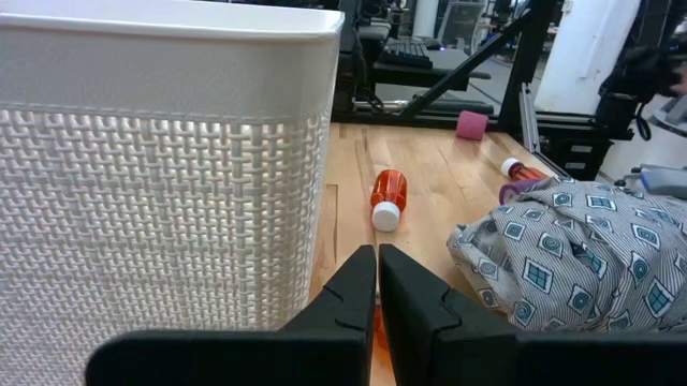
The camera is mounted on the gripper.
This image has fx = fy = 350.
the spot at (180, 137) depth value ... 11.2 cm
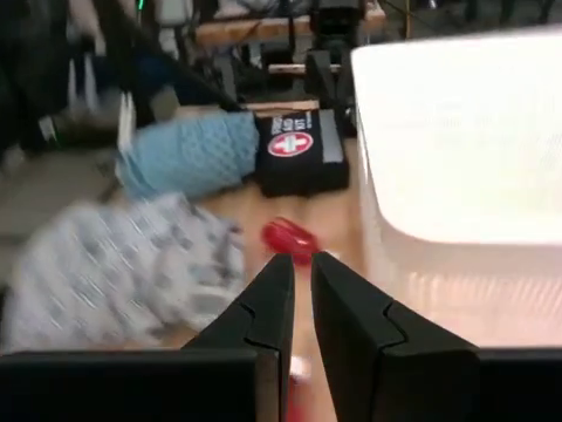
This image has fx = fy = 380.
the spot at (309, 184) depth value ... 55.0 cm
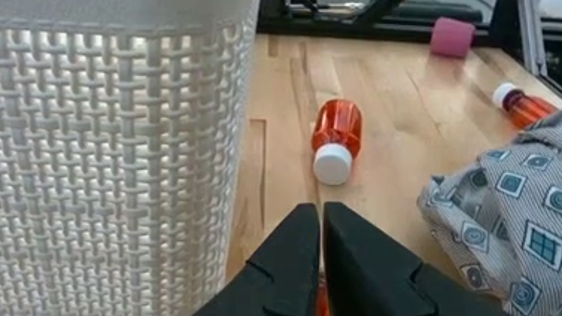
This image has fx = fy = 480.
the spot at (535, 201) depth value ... 25.4 cm
